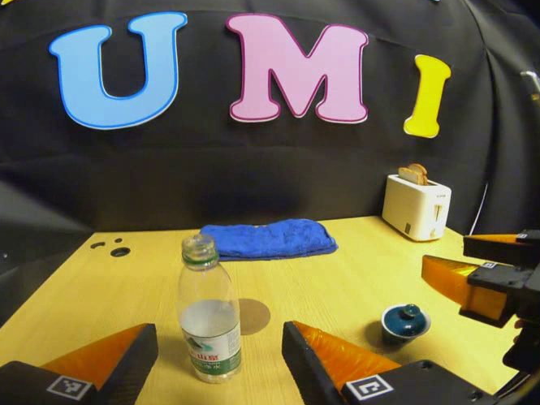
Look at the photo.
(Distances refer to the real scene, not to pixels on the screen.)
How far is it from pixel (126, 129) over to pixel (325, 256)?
About 0.552 m
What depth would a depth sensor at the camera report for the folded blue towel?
About 0.608 m
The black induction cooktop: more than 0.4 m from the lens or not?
Not in view
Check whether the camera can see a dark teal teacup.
Yes
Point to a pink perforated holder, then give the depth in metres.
Pink perforated holder not found
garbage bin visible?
No
